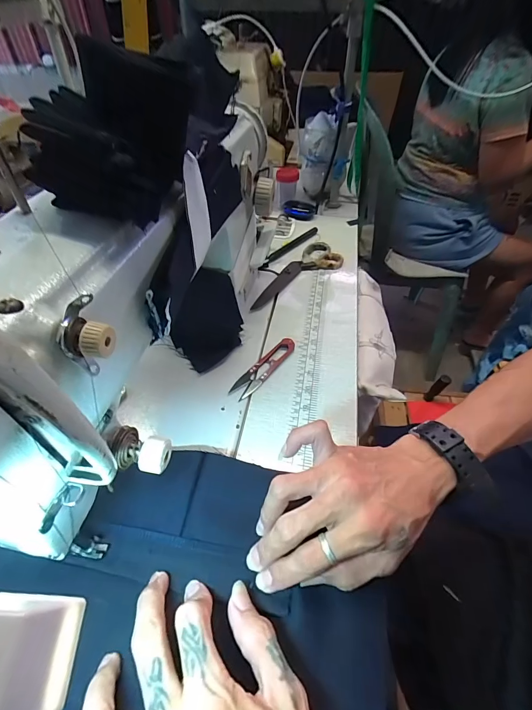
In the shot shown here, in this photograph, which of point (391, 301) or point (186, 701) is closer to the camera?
point (186, 701)

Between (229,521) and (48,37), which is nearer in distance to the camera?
(229,521)

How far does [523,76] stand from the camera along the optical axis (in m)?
0.77

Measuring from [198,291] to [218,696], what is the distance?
294mm

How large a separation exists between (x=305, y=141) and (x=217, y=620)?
2.390 ft

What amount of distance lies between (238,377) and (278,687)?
258 mm

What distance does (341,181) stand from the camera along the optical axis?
0.70 meters

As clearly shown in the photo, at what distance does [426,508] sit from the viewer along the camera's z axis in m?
0.26

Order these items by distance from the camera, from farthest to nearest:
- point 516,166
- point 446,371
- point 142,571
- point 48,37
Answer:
point 446,371, point 516,166, point 48,37, point 142,571

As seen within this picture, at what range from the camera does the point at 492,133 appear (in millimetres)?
818

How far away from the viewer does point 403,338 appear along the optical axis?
56.45 inches

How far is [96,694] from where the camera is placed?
0.614 feet

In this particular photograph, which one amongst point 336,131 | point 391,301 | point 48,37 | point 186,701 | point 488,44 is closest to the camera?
point 186,701

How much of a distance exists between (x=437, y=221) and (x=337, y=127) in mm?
565

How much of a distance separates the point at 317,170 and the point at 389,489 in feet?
2.06

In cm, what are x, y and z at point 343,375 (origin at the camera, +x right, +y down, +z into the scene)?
(9.0, 2.3, 39.8)

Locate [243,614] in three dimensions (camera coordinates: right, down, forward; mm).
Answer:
(-15, 168, 222)

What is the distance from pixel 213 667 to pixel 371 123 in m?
1.16

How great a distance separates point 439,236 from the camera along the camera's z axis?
1.03m

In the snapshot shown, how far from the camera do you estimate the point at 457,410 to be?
1.048ft

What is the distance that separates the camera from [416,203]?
1029 mm

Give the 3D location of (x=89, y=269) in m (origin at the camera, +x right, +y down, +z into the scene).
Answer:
(-0.086, -0.041, 0.166)

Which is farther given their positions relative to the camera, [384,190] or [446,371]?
[446,371]
